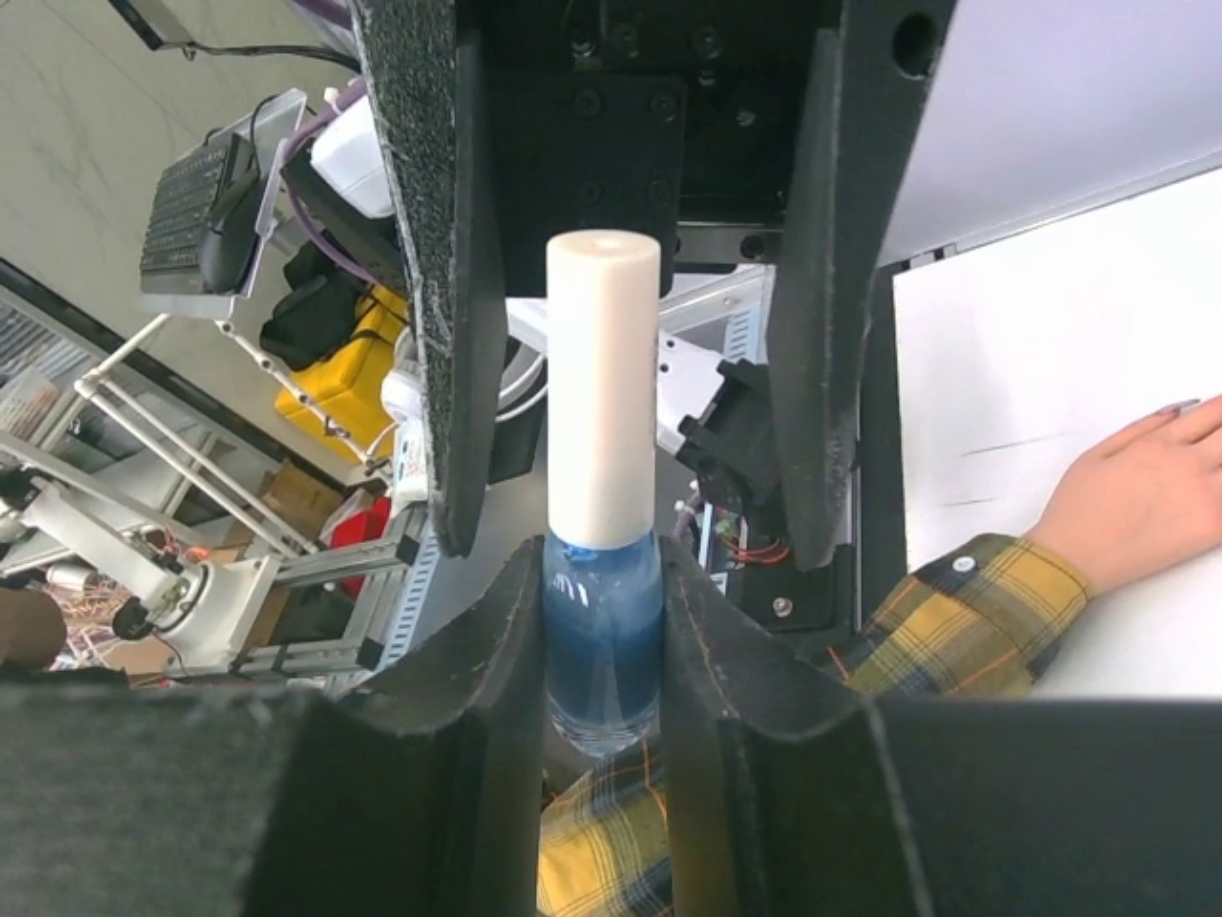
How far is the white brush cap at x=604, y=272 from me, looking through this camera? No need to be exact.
4 inches
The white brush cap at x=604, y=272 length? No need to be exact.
2 inches
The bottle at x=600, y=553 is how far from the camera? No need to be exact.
4 inches
